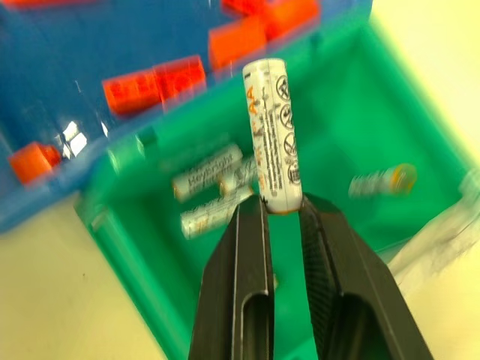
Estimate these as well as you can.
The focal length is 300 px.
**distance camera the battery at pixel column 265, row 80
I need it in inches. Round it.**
3 in.

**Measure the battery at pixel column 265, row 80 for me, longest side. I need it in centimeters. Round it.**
5 cm.

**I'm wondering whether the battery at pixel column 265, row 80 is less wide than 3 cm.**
Yep.

